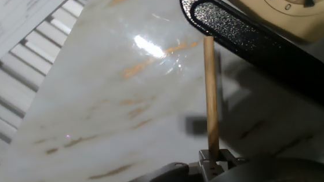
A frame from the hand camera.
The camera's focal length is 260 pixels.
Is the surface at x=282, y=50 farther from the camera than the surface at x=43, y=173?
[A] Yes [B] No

B

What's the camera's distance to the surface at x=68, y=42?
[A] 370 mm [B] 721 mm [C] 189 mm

A

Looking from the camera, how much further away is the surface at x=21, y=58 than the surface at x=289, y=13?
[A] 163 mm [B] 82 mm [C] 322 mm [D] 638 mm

B

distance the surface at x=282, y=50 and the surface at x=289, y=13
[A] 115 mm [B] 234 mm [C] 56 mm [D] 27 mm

C

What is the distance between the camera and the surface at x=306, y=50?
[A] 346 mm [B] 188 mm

A

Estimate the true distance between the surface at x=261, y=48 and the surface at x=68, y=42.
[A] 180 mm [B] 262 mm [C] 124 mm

B

